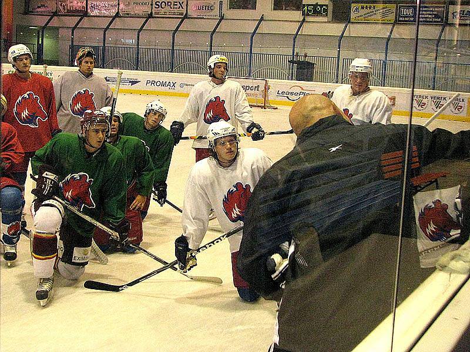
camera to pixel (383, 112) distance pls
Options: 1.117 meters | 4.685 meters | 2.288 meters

4.685 meters

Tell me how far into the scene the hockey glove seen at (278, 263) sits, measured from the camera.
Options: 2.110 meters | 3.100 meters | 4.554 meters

4.554 meters

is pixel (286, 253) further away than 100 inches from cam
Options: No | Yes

Yes

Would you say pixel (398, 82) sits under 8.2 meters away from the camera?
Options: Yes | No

Yes

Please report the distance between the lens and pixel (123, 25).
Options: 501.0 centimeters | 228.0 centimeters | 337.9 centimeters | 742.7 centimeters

501.0 centimeters

